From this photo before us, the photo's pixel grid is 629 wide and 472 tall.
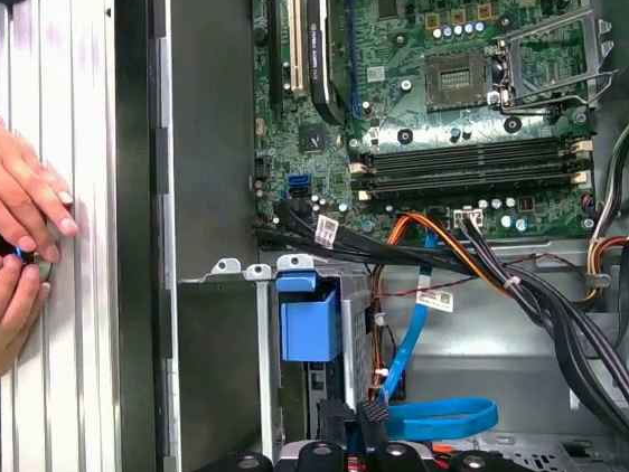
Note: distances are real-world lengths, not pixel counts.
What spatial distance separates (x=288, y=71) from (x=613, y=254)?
266 mm

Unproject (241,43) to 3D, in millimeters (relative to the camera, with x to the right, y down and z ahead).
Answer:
(-57, -151, 352)

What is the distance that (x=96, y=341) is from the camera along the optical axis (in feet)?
1.379

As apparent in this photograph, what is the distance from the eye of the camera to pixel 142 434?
19.7 centimetres

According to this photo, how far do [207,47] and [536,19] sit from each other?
0.229m

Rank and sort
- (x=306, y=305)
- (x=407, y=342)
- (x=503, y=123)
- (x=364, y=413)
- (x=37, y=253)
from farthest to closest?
(x=37, y=253) > (x=503, y=123) > (x=407, y=342) > (x=306, y=305) > (x=364, y=413)

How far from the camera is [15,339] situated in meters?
0.423

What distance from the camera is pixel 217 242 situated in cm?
27.7

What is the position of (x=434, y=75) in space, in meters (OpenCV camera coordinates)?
(0.089, -0.119, 0.330)

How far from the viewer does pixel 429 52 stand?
13.15 inches

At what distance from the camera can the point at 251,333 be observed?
13.55 inches

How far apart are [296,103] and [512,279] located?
0.214 m

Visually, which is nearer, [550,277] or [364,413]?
[364,413]

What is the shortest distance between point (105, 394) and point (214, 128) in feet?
0.934

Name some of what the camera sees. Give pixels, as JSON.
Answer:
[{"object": "blue flat cable", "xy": [444, 414]}]

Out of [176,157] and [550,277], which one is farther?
[550,277]

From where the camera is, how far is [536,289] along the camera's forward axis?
0.250m

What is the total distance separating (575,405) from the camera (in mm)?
251
